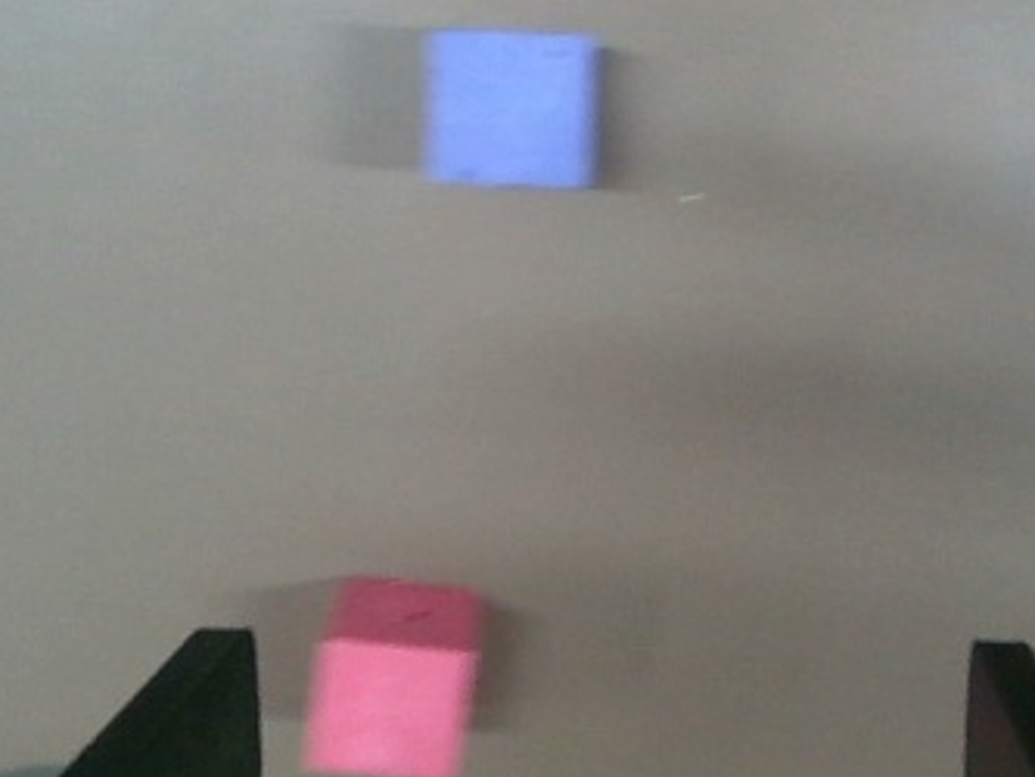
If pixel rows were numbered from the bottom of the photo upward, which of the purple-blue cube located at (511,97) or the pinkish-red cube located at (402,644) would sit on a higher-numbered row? The purple-blue cube.
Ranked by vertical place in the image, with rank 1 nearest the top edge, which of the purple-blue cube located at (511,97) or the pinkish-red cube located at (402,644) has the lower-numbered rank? The purple-blue cube.
